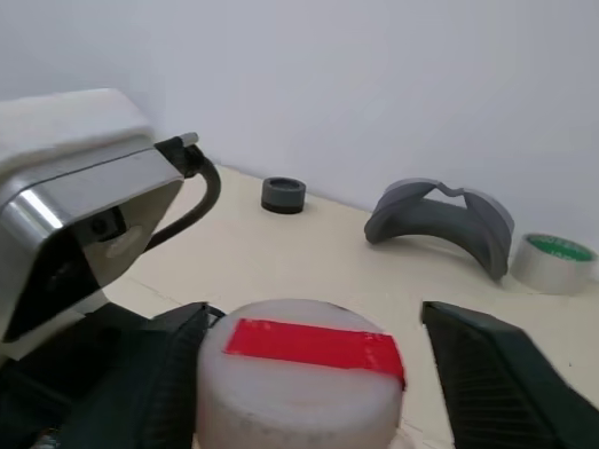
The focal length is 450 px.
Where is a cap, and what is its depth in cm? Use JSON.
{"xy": [299, 402], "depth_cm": 7.8}
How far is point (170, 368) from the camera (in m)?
0.073
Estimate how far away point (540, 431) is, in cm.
6.2
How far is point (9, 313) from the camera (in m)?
0.086
